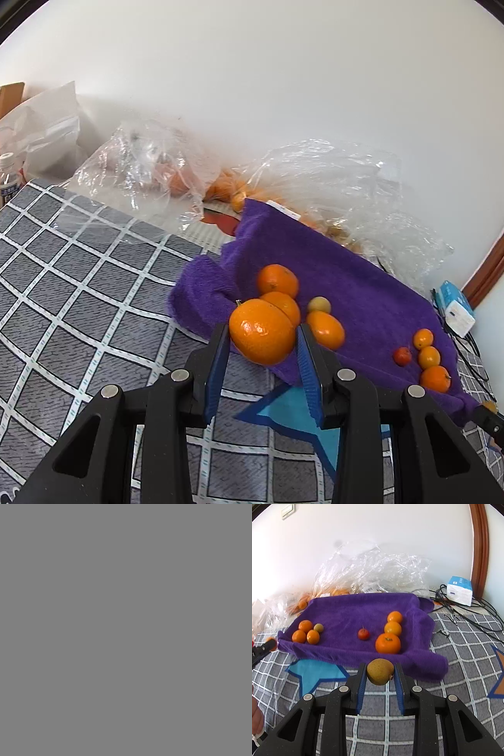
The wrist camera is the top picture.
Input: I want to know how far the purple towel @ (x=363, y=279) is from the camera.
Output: 13.0 inches
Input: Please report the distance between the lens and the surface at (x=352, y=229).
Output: 15.3 inches
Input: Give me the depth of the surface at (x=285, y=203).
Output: 14.7 inches
